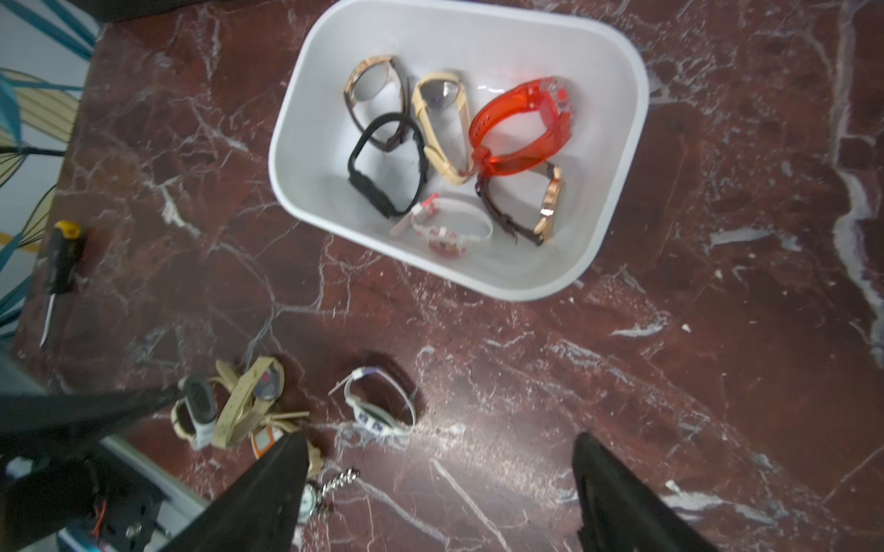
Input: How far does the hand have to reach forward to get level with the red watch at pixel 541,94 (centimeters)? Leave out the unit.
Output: 19.8
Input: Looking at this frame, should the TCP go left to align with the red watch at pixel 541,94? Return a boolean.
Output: False
